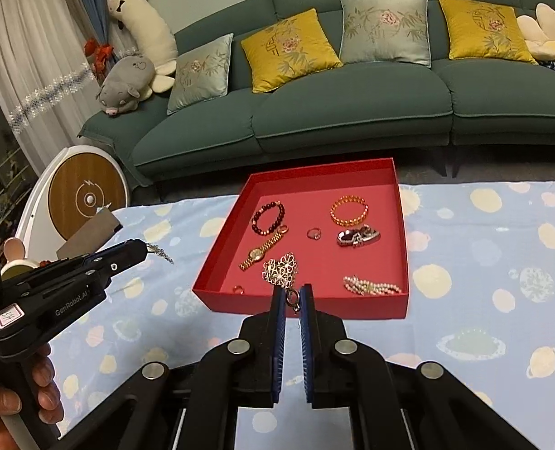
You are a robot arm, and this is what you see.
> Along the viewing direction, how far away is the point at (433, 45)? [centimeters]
roughly 90.8 centimeters
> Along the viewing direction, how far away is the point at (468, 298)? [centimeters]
roughly 24.0 centimeters
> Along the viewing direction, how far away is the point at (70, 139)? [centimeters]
roughly 130.3 centimeters
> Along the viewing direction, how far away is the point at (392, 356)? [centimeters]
roughly 23.2 centimeters
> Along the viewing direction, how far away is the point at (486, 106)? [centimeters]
roughly 63.5 centimeters
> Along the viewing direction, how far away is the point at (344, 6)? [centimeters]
roughly 101.4 centimeters
